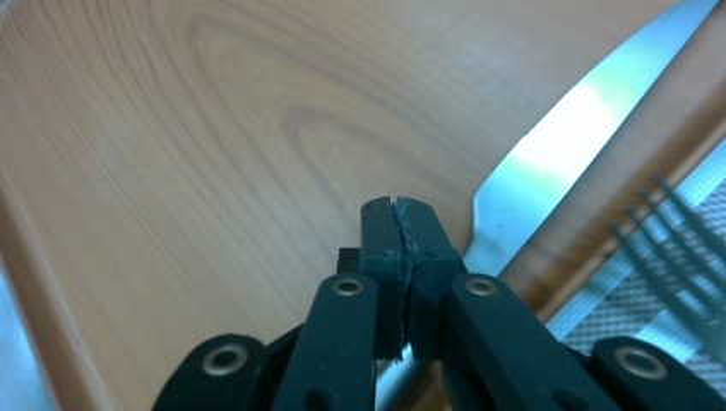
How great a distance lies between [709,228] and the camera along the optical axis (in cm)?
10.1

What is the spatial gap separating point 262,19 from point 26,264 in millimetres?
165

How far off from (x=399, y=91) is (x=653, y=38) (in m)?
0.080

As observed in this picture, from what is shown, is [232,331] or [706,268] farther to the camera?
[232,331]

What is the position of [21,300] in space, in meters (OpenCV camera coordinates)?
(-0.154, 0.043, 0.167)

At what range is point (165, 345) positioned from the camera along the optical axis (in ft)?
0.475

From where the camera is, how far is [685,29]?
0.110 m

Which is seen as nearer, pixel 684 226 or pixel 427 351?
pixel 427 351

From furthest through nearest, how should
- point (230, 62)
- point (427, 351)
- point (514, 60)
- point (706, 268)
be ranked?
point (230, 62) > point (514, 60) > point (706, 268) > point (427, 351)

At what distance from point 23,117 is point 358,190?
0.219 m

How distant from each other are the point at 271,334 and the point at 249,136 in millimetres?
81

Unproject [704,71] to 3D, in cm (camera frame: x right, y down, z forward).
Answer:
(10.1, -4.0, 10.9)

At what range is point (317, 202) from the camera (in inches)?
5.50

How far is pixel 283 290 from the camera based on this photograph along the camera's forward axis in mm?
135

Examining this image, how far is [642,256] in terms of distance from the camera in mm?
104

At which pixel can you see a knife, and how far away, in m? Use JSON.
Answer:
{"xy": [555, 154], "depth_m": 0.113}

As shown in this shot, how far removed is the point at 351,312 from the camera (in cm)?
6.2

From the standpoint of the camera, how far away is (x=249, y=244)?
14.4 centimetres
